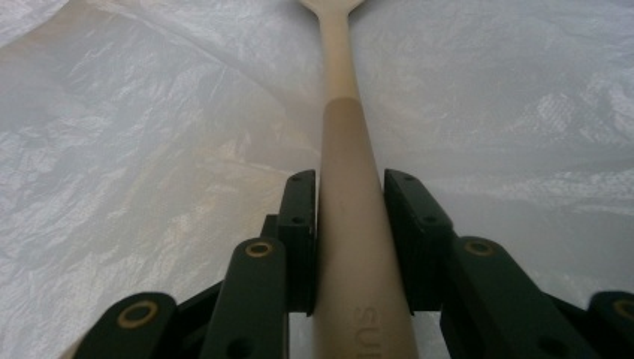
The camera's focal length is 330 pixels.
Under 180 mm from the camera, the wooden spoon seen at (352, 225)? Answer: yes
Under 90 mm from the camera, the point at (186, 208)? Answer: no
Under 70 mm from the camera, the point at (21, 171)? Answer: no
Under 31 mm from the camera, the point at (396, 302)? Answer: no
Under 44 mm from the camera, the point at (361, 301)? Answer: no
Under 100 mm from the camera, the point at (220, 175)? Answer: no
